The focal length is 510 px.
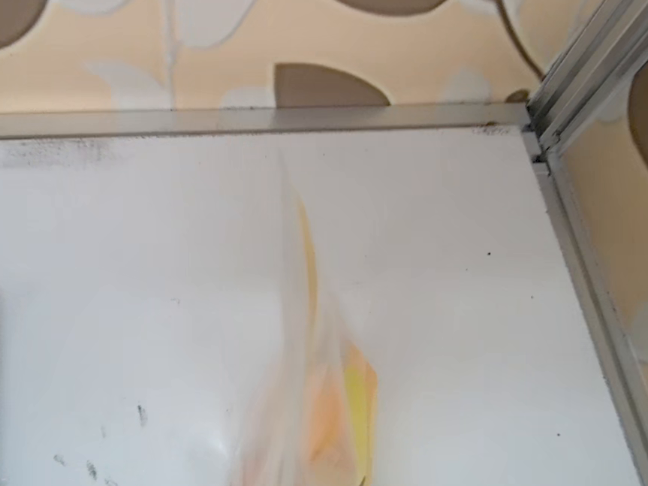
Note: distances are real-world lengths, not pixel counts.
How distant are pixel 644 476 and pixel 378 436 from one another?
165mm

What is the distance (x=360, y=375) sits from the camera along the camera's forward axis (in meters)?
0.314

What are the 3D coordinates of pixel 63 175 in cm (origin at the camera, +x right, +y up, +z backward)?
(-18.4, 4.4, -34.3)

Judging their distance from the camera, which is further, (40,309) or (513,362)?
(513,362)

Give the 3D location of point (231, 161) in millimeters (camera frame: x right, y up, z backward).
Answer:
(-69, 55, -372)

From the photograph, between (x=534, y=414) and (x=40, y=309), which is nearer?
(x=40, y=309)

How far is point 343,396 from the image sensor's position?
0.306 m

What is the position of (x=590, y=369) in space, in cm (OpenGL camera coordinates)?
(17.3, -7.9, -34.5)

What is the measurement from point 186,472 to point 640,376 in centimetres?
30.6

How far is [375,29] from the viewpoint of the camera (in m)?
0.371

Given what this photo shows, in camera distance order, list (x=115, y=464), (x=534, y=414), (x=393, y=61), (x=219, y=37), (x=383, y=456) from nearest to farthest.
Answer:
(x=115, y=464), (x=383, y=456), (x=534, y=414), (x=219, y=37), (x=393, y=61)

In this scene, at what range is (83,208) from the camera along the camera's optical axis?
334 millimetres

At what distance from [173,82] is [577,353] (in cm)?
33.3

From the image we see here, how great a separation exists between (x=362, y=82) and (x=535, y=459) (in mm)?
275

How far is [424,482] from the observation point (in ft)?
0.958

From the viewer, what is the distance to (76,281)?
30.9 centimetres

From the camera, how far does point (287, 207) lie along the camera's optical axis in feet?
1.186

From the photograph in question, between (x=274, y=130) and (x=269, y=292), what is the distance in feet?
0.421

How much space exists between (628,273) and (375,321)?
0.189 m

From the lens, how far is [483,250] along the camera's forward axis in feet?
1.219

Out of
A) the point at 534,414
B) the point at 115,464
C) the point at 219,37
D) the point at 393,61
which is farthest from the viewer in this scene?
the point at 393,61

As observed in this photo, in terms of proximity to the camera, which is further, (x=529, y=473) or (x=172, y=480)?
(x=529, y=473)

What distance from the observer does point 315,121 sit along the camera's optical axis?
0.404 meters
